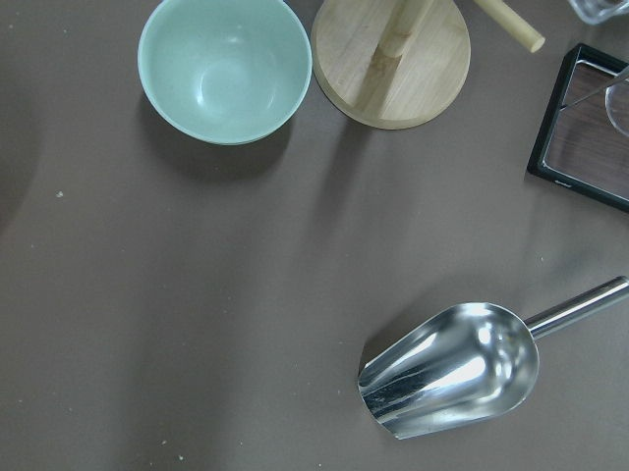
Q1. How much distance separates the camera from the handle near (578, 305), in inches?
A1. Estimated at 14.6 inches.

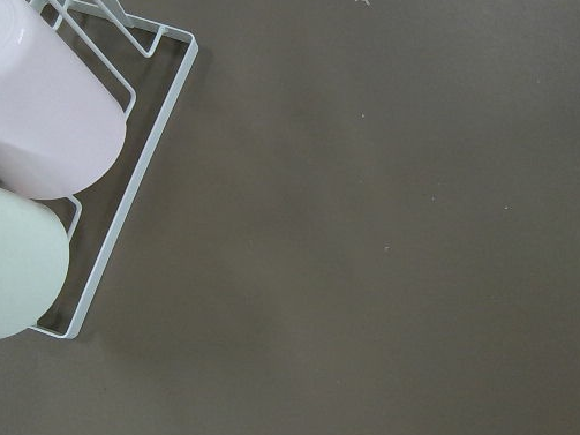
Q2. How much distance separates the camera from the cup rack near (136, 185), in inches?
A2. Estimated at 14.9 inches.

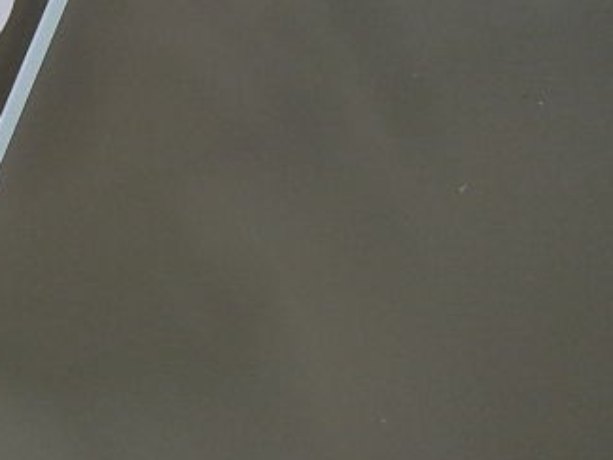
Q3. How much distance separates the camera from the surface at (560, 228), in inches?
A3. Estimated at 13.4 inches.

